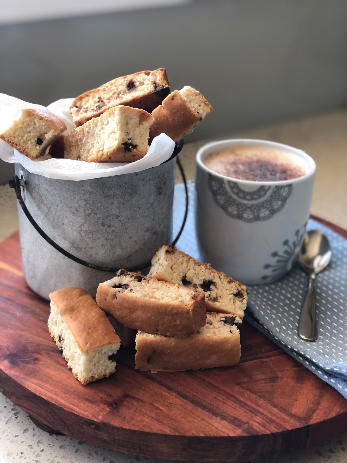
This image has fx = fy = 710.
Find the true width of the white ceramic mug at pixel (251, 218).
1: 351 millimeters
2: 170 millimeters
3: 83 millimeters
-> 3
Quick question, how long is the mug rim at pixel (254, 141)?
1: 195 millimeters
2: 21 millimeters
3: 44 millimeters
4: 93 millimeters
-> 4
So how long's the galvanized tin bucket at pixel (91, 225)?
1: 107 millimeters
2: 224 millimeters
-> 1
